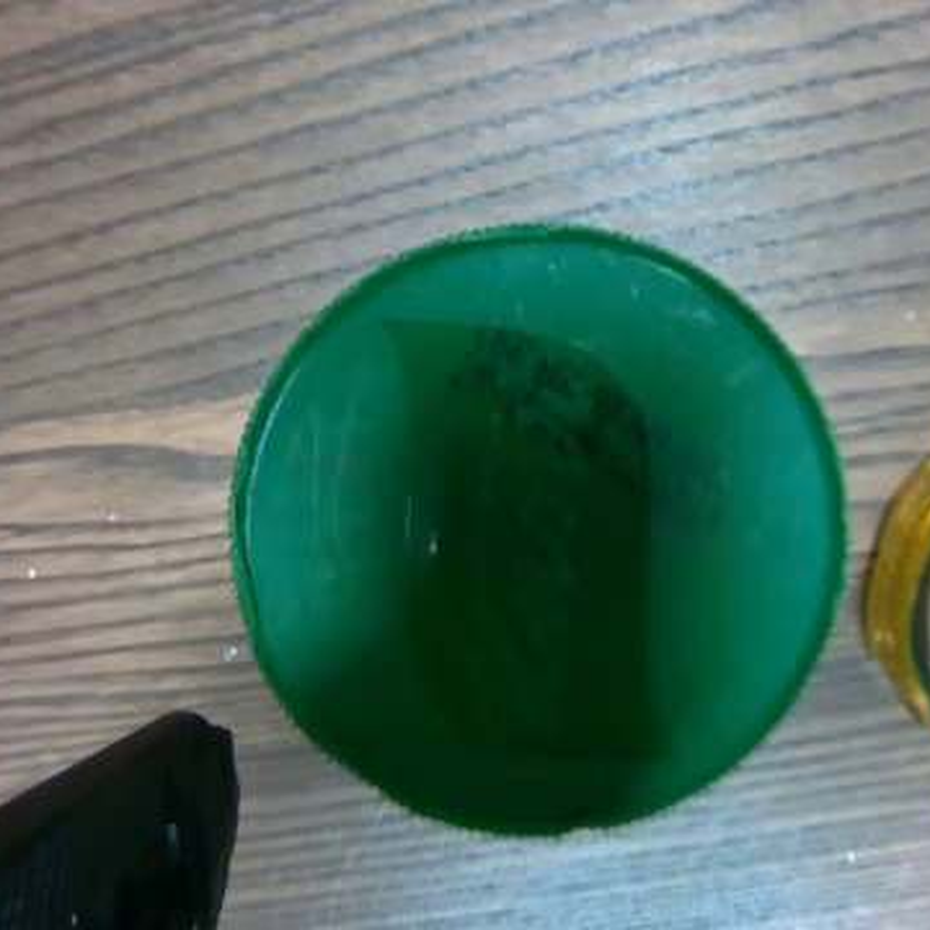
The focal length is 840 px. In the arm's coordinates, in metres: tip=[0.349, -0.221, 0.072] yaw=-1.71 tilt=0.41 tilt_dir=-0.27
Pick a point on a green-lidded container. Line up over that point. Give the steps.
Green-lidded container: at (541, 515)
Where the gripper would land: (583, 764)
Error right in the image: about -0.005 m
Error up in the image: about 0.029 m
Image right, in the arm's axes = (cos(yaw), sin(yaw)) = (cos(-1.71), sin(-1.71)) = (-0.139, -0.990)
Image up, in the arm's axes = (-sin(yaw), cos(yaw)) = (0.990, -0.139)
Move = error right * image right + error up * image up = -0.005 * (-0.139, -0.990) + 0.029 * (0.990, -0.139) = (0.029, 0.001) m
New position = tip + move = (0.349, -0.221) + (0.029, 0.001) = (0.378, -0.220) m
Length of the move = sqrt(0.029^2 + 0.001^2) = 0.029 m
Lined up before moving (within 0.02 m)? 0.029 >= 0.02, so no
